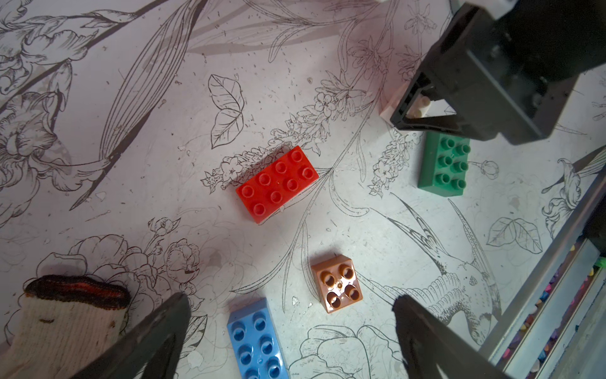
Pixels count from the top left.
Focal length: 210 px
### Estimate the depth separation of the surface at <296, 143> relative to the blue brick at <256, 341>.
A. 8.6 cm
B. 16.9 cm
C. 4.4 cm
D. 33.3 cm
C.

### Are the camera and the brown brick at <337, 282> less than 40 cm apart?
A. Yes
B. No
A.

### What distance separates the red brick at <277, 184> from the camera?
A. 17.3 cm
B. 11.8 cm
A.

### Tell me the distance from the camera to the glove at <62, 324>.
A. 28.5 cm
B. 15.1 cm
B.

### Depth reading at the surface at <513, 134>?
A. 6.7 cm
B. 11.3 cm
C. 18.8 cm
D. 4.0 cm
B.

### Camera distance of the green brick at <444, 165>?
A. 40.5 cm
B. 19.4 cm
B.

